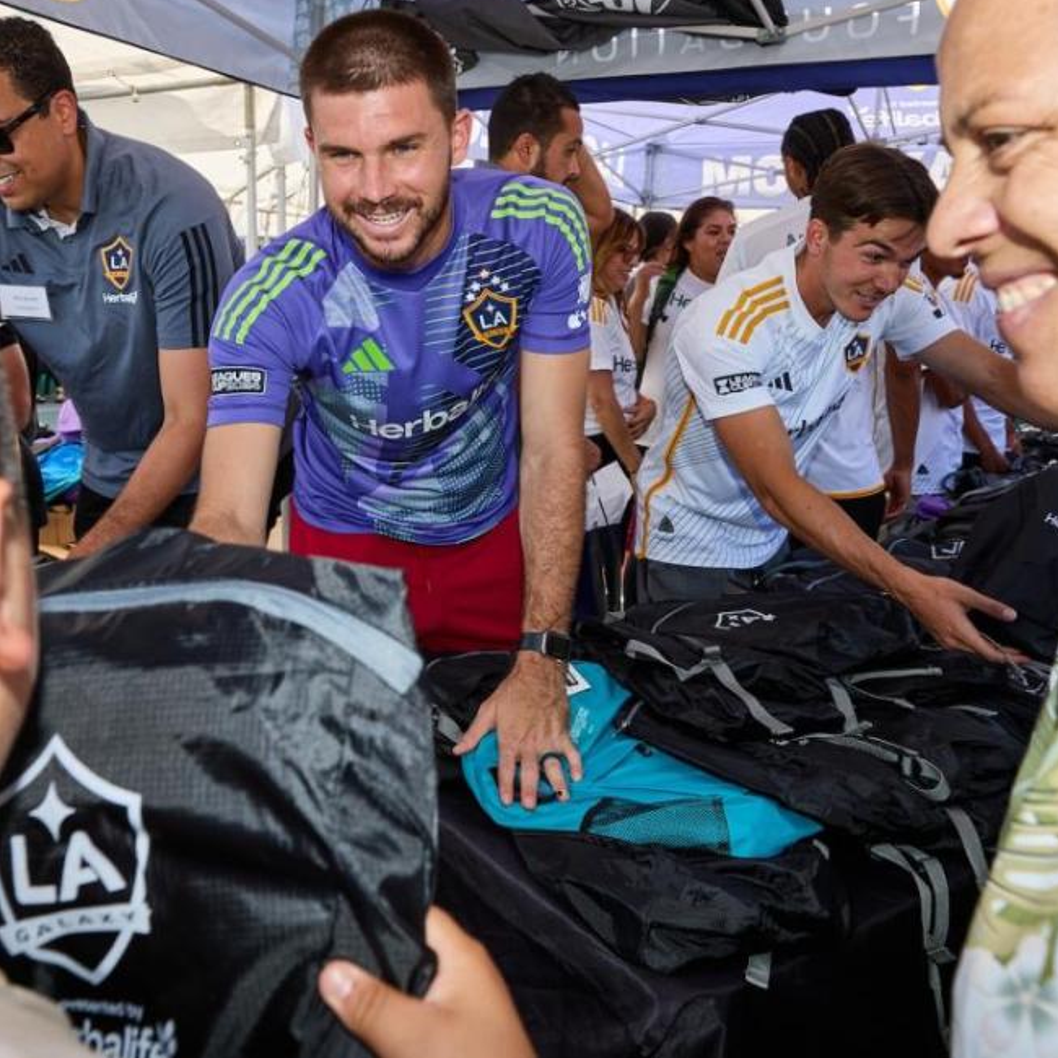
Query: Do you know how wide the smiling man in purple jersey located at column 420, row 380 is?
Result: 0.47 m.
Query: Now determine: the teal blue backpack located at column 633, row 785 or the smiling man in purple jersey located at column 420, row 380, which is farther from the camera?
Result: The smiling man in purple jersey.
